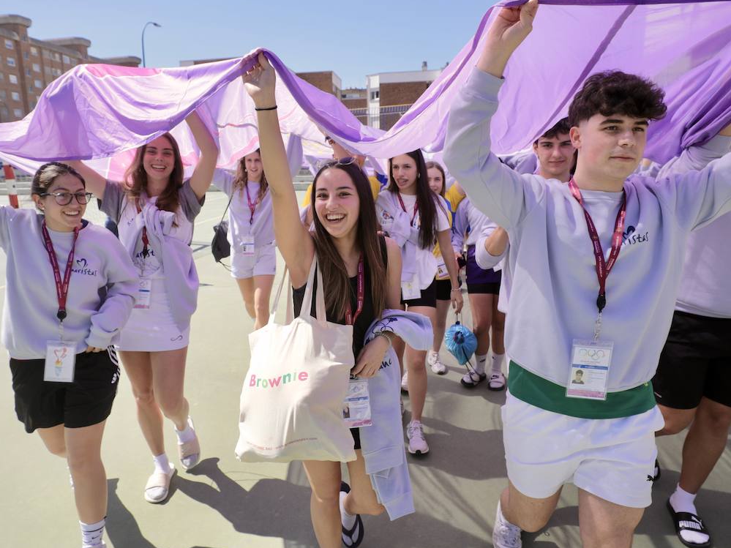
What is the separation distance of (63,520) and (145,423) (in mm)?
641

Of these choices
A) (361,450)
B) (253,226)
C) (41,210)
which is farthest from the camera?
(253,226)

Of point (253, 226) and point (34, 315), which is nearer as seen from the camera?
point (34, 315)

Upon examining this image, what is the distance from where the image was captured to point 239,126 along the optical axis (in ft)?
10.8

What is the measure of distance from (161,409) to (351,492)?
1.54 metres

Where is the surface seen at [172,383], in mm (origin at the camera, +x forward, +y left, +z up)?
(2924, 1155, -653)

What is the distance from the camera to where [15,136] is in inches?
90.9

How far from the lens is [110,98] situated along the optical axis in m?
2.28

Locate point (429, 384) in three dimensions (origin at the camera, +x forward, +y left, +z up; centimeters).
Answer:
(446, -58, -101)

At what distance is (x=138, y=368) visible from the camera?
9.49 ft

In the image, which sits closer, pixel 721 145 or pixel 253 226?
pixel 721 145

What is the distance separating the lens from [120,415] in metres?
3.89

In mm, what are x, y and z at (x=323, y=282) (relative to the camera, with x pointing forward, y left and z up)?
(2014, 174, -34)

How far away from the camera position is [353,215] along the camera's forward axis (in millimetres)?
2093

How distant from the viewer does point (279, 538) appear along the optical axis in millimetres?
2577

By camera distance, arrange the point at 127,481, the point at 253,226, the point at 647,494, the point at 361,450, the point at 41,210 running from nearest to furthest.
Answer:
the point at 647,494 → the point at 361,450 → the point at 41,210 → the point at 127,481 → the point at 253,226

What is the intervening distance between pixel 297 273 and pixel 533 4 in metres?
1.25

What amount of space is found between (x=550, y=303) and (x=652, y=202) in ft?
1.68

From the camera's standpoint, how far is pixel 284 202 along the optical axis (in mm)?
1932

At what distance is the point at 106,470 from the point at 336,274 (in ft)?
7.70

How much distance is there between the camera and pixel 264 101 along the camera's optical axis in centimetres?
186

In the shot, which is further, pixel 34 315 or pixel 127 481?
pixel 127 481

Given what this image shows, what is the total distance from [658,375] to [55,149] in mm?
3211
